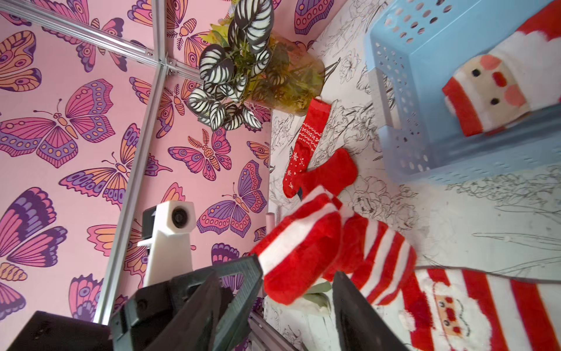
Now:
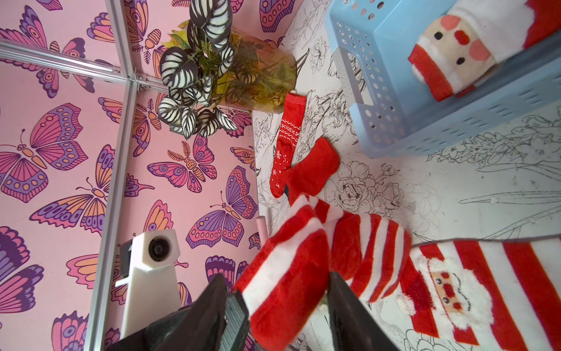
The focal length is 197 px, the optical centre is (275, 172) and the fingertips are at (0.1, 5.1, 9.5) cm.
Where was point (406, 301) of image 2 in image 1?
[407, 317]
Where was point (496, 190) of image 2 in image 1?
[511, 229]
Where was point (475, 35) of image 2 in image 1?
[513, 80]
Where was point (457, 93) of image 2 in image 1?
[487, 132]
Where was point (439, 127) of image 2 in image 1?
[466, 164]
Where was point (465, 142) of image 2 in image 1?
[487, 178]
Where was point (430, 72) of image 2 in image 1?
[462, 106]
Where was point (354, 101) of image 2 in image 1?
[384, 124]
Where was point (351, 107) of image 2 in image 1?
[381, 129]
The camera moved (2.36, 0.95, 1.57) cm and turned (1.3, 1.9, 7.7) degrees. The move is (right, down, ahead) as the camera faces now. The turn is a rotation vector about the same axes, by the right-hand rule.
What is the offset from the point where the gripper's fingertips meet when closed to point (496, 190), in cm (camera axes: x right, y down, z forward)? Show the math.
In image 1: (511, 229)
Lens distortion: small, but non-square pixels can throw off triangulation
Estimated depth ≈ 17.3 cm
Right of the camera = (x - centre x) * depth / focal length = (496 - 275) * 17.3 / 197 = 19.4 cm
Down from the camera = (y - centre y) * depth / focal length = (190 - 172) * 17.3 / 197 = 1.6 cm
From the fingertips = (right, down, depth) - fingertips = (19.4, 1.6, 17.3) - (0.1, 5.1, 9.5) = (19.3, -3.5, 7.8) cm
Would the fingertips close on that exact spot? no
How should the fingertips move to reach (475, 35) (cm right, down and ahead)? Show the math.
In image 1: (513, 80)
Lens distortion: small, but non-square pixels can throw off triangulation
Estimated depth ≈ 17.4 cm
Right of the camera ≈ 17.7 cm
Down from the camera ≈ -11.3 cm
From the fingertips = (right, down, depth) - fingertips = (17.7, -11.3, 17.4) - (0.1, 5.1, 9.5) = (17.6, -16.4, 7.9) cm
Would the fingertips close on that exact spot? no
